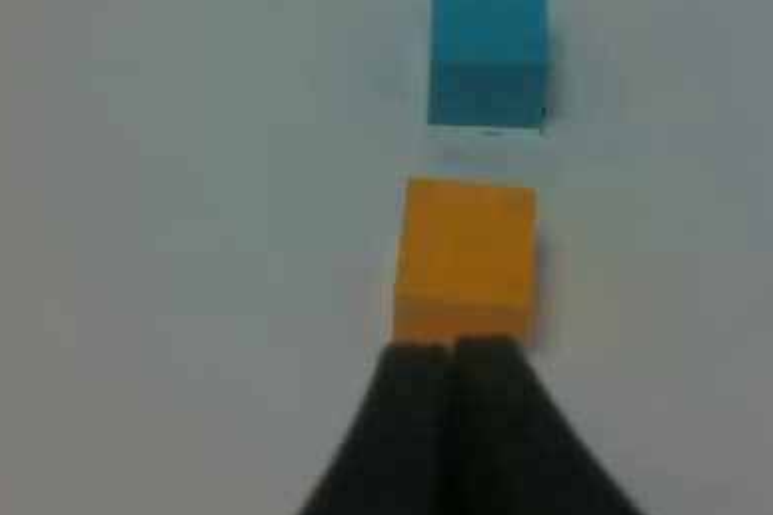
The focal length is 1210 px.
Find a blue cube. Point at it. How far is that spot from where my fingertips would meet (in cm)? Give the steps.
Where the fingertips would meet: pixel (425, 396), depth ≈ 12.0 cm
Blue cube: pixel (490, 36), depth ≈ 41.0 cm
Forward = object depth - fingertip depth = 41.0 - 12.0 = 29.0 cm
Right of the fingertips ≈ 2.8 cm
Down from the fingertips ≈ -4.9 cm
Total distance = √(forward² + right² + down²) = √(29.0² + 2.8² + (-4.9)²) = 29.5 cm
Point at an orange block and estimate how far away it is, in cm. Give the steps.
Location: (468, 242)
Edges: (399, 260), (533, 270)
Size in the image = √((533 - 399)² + (270 - 260)²) = 134 px
Actual size ≈ 3.9 cm
Depth = focal length × actual size / size in the image = 1210 × 3.9 / 134 = 35.2 cm
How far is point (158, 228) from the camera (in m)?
0.40
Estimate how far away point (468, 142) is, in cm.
42.9
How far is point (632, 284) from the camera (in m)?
0.40
